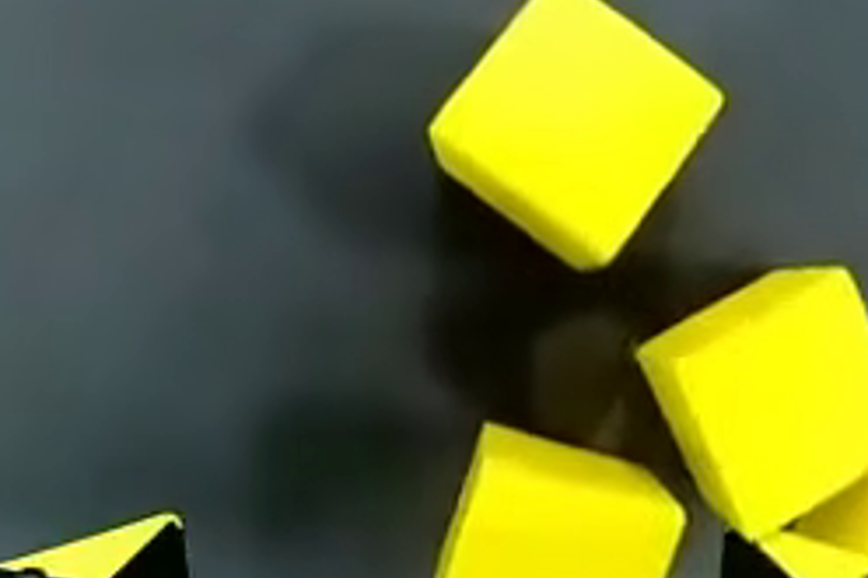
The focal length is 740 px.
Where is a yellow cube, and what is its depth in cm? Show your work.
Pixel: (575, 120)
Endpoints: (484, 56), (664, 191)
Apparent size = sqrt((664 - 484)^2 + (191 - 56)^2) = 225 px
Physical size: about 3.1 cm
Depth = focal length * physical size / apparent size = 740 * 3.1 / 225 = 10.2 cm
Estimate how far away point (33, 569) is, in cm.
7.5
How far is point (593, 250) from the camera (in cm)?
9.6
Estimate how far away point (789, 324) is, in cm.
9.5
